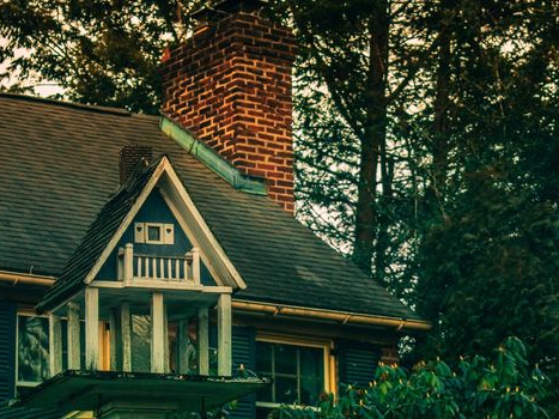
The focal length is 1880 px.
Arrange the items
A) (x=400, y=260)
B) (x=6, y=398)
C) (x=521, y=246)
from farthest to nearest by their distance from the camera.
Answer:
(x=400, y=260), (x=521, y=246), (x=6, y=398)

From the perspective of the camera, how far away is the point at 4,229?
2074 centimetres

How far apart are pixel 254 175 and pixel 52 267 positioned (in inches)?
192

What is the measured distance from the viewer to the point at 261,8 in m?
25.5

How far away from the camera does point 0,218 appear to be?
2102cm

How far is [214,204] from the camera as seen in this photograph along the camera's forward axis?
23.3 meters

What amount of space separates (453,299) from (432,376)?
23.2 feet

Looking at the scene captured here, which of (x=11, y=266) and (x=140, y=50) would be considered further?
(x=140, y=50)

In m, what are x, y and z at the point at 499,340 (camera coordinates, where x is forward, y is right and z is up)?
(23.23, 2.72, -1.62)

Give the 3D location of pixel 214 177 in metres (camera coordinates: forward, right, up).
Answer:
(24.27, -0.83, 0.41)

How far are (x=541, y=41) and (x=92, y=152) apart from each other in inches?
382

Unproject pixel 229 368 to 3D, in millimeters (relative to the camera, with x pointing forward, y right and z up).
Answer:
(16313, -436, -1375)

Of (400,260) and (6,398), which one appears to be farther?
(400,260)

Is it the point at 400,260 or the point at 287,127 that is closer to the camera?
the point at 287,127

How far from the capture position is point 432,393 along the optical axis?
17.0m

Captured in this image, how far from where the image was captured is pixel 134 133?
25096 mm

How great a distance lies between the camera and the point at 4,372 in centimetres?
1985

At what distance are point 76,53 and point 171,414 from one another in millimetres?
16453

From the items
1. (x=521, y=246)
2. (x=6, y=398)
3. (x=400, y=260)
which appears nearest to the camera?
(x=6, y=398)

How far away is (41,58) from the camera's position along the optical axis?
1241 inches

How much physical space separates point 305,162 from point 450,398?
50.2 ft

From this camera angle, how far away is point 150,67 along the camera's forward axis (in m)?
30.3

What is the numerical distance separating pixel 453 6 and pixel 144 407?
17016mm
